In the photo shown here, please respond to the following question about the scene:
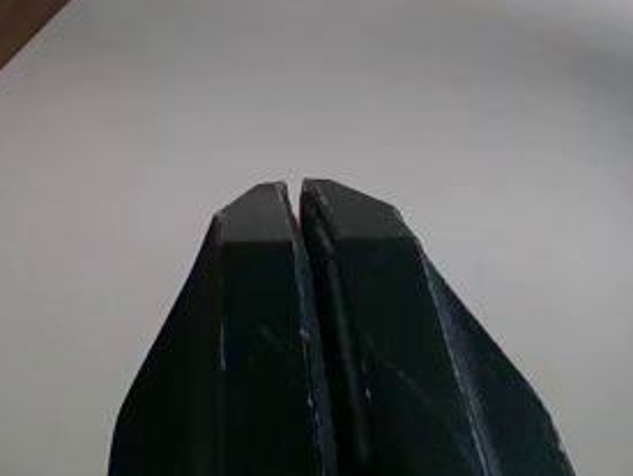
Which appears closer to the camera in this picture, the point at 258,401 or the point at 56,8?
the point at 258,401

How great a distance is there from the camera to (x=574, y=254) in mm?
210

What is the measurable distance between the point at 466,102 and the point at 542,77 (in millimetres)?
31

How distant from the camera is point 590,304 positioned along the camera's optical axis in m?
0.20

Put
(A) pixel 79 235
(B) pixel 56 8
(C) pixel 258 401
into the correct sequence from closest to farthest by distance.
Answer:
(C) pixel 258 401
(A) pixel 79 235
(B) pixel 56 8

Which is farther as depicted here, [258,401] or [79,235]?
[79,235]

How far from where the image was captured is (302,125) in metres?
0.23

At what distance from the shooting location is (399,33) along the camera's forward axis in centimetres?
27.5

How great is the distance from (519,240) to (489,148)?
3.5 cm

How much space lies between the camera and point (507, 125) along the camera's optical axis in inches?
9.63

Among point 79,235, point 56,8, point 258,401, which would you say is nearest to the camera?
point 258,401

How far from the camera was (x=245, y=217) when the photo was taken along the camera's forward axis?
0.09 meters

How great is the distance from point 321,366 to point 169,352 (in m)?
0.01

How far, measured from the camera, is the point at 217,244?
3.21 inches

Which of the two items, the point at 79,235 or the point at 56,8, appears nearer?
the point at 79,235

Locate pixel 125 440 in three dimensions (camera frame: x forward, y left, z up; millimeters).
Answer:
(67, 14, -15)

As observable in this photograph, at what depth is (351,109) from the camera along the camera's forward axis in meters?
0.24

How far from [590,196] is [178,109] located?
0.10 metres

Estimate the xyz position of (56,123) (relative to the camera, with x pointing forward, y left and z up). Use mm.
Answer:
(218, 64, 28)

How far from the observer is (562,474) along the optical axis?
6.8 centimetres

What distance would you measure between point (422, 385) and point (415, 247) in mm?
17

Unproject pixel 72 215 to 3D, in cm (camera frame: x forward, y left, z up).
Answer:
(19.4, 5.3, 0.5)

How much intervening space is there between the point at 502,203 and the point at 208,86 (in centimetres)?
8.1
